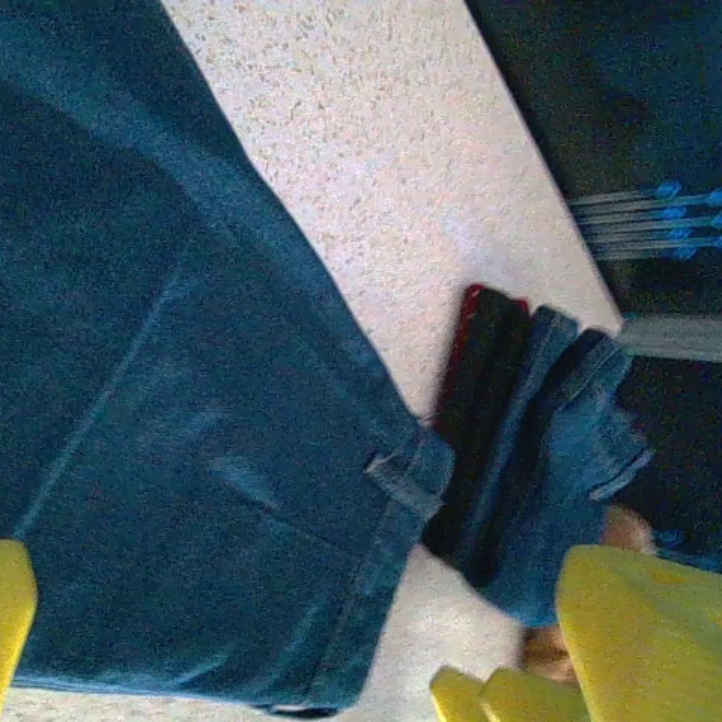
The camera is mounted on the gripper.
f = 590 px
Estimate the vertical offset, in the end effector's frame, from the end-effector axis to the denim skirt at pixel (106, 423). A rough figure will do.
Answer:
0.05 metres down
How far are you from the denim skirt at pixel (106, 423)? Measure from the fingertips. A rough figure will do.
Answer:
about 0.15 metres
